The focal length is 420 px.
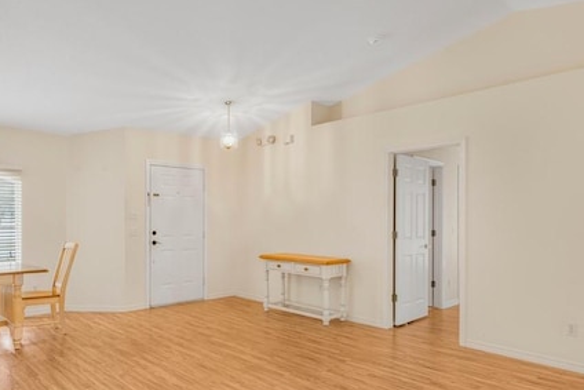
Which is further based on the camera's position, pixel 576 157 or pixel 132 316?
pixel 132 316

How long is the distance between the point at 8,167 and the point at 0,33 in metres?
2.76

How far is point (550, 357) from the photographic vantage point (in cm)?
379

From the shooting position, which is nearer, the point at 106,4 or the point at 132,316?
the point at 106,4

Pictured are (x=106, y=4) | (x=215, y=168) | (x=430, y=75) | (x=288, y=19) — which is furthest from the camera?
(x=215, y=168)

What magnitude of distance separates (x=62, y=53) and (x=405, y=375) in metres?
4.05

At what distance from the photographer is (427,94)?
495 cm

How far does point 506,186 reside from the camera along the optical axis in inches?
163

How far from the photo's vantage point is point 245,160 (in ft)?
22.5

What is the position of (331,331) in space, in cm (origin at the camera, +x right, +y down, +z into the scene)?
(45, 160, 487)

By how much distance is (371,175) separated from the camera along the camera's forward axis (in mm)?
5187

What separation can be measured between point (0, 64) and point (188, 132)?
2.89m

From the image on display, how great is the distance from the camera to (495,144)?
4.24 metres

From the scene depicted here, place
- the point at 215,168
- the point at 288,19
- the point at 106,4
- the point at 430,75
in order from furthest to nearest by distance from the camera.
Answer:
1. the point at 215,168
2. the point at 430,75
3. the point at 288,19
4. the point at 106,4

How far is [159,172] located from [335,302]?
314 cm

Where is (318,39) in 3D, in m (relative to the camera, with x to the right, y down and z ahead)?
(0.25, -1.50, 4.16)

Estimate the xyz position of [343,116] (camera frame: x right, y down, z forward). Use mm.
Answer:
(686, -1058, 5816)

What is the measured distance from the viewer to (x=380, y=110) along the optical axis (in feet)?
17.4

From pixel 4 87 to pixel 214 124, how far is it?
268 cm

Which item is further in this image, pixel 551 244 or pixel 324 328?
pixel 324 328

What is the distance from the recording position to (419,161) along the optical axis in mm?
5499

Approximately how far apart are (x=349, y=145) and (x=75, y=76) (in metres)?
3.22

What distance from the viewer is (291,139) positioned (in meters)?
6.10
